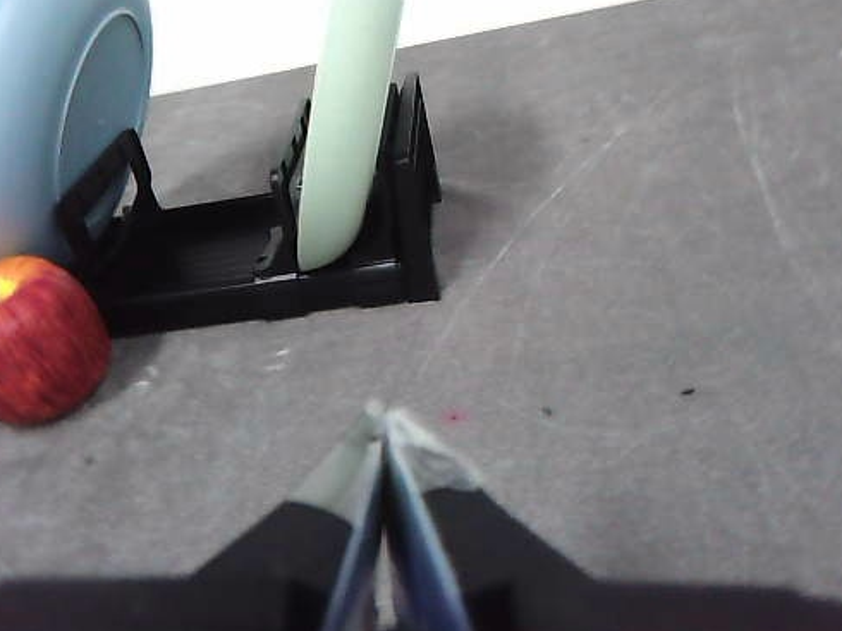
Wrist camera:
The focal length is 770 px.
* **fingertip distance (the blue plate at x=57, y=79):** 10.9 inches
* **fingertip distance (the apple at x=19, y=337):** 9.8 inches
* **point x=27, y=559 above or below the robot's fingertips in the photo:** below
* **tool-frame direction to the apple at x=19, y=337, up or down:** down
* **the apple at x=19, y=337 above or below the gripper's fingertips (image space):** above
